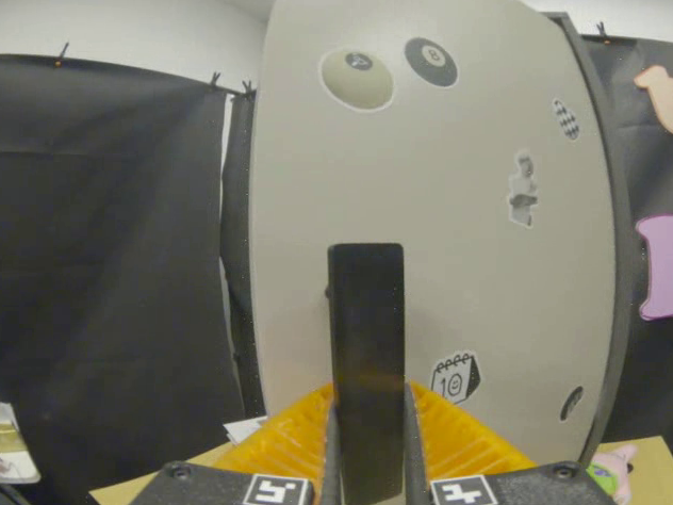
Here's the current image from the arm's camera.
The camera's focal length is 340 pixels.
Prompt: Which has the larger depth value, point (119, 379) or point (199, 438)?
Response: Point (199, 438)

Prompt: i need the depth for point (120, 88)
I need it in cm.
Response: 88.7cm

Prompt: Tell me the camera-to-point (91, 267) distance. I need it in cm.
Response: 89.6cm

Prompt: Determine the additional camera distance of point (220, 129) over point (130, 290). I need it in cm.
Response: 27.2cm

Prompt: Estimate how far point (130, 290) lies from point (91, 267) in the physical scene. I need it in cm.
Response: 16.7cm

